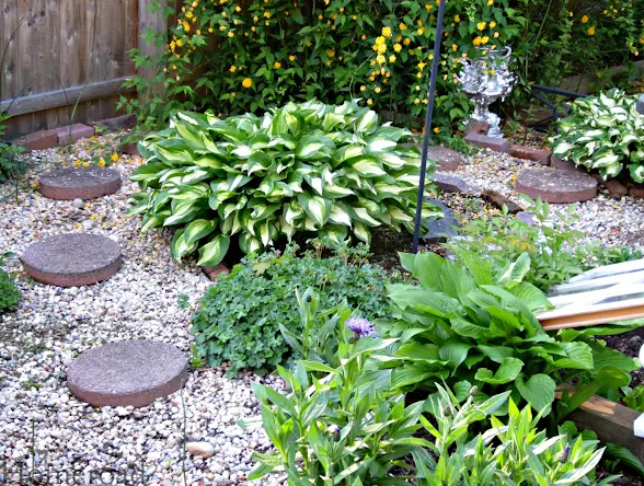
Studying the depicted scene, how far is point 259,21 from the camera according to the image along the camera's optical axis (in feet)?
19.4

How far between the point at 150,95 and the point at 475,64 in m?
2.38

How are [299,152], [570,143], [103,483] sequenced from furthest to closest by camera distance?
1. [570,143]
2. [299,152]
3. [103,483]

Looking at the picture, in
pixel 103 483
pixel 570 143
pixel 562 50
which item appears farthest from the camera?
pixel 562 50

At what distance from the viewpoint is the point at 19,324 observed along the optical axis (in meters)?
3.49

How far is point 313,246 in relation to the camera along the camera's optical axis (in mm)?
4083

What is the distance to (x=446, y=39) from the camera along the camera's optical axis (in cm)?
598

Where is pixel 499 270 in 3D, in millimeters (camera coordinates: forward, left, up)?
(3104, -674, -106)

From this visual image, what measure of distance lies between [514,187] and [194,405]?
3.01m

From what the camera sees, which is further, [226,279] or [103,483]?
[226,279]

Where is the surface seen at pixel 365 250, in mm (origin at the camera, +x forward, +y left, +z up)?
(3618, -191, -31)

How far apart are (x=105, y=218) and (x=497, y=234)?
2251mm

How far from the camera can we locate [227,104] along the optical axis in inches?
245

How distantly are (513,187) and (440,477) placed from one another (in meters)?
3.40

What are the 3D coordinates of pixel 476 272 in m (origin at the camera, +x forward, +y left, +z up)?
(2.97, -0.56, -0.11)

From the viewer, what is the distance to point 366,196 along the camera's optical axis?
4.11 meters

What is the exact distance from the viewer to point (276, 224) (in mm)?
3996

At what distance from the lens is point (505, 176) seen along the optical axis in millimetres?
5496

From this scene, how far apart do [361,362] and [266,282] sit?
0.87m

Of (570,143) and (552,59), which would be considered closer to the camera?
(570,143)

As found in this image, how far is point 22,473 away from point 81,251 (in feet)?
5.27

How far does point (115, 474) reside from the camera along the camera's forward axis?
2647 mm
